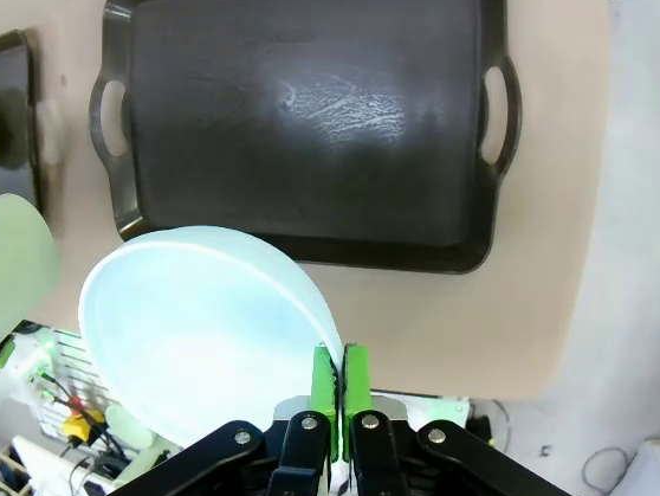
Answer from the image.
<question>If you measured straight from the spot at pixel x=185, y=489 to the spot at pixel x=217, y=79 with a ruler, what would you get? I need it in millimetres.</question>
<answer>Straight line: 382 mm.</answer>
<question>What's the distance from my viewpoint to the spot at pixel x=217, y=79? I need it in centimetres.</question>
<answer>About 38.5 cm.</answer>
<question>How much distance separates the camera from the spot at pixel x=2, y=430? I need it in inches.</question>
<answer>92.1 in.</answer>
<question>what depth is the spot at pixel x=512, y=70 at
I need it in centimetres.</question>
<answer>The camera is 31.0 cm from the spot at pixel x=512, y=70.</answer>
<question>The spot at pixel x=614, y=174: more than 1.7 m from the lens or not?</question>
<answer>no</answer>
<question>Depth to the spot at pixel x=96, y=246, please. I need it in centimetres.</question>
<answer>49.1 cm, roughly.</answer>
